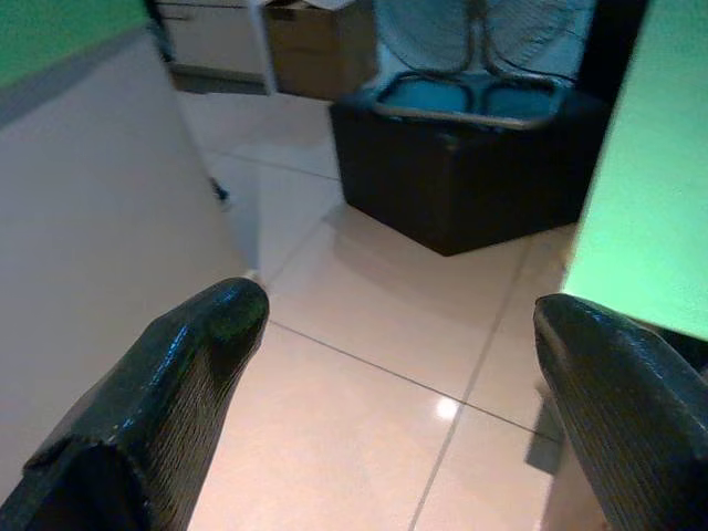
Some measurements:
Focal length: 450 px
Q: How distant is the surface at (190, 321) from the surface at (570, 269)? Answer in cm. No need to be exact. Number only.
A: 31
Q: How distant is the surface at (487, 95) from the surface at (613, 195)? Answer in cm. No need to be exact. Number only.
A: 67
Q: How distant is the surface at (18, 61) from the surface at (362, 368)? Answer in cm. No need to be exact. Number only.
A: 71
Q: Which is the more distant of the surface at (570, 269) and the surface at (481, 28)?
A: surface at (481, 28)
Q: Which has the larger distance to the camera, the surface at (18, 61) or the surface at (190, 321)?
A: surface at (18, 61)
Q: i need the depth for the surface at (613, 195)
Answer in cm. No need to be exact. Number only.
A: 37
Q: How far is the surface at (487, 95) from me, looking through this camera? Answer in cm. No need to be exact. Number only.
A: 97
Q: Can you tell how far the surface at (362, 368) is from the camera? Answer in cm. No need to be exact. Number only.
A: 91
